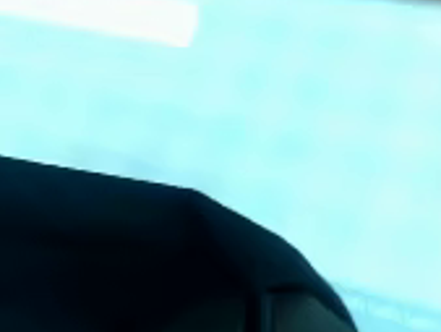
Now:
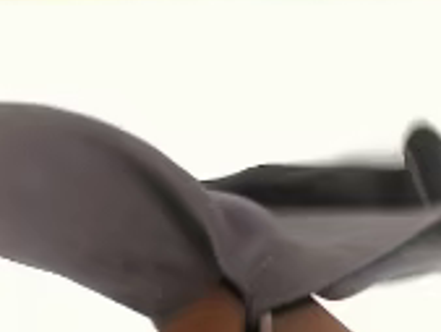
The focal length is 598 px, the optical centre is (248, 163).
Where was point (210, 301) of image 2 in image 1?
on the gripper
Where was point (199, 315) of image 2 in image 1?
on the gripper
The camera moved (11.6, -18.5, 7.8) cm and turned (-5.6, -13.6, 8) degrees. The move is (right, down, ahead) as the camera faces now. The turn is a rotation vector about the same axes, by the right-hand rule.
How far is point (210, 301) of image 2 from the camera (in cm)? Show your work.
In image 1: it moves with the camera, so can't triangulate
Depth ≈ 16.0 cm
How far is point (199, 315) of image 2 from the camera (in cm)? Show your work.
In image 1: it moves with the camera, so can't triangulate
Depth ≈ 15.0 cm
